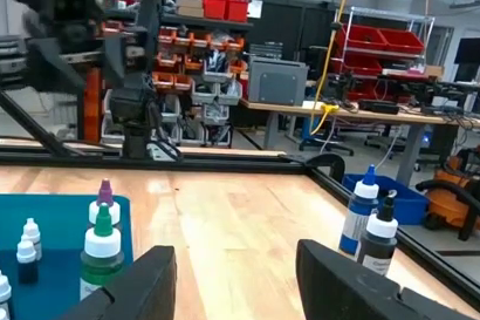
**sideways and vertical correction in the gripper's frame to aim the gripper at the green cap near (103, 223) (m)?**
left by 0.085 m, down by 0.072 m

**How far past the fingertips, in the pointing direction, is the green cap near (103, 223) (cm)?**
16.9 cm

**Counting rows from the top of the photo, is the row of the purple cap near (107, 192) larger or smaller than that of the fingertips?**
smaller

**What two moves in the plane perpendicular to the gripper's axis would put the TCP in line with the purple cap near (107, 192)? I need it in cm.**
left by 9.4 cm, down by 6.6 cm

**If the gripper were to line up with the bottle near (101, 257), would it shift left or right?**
left

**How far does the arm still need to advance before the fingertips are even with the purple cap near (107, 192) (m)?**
0.220 m

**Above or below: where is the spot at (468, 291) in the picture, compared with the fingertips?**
below

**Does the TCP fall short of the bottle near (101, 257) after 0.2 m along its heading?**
no

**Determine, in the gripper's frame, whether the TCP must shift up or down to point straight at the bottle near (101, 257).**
down

